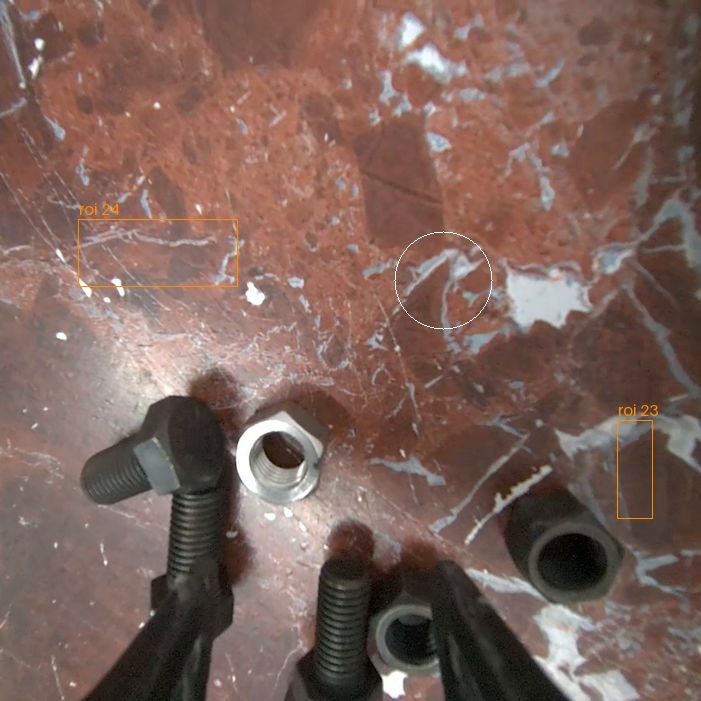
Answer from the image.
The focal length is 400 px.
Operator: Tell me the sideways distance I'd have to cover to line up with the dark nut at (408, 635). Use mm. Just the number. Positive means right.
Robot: +27
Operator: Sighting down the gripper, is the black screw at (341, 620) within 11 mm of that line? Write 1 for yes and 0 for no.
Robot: 0
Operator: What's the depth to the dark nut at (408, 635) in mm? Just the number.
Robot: 116
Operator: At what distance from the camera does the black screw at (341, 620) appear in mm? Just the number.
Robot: 112
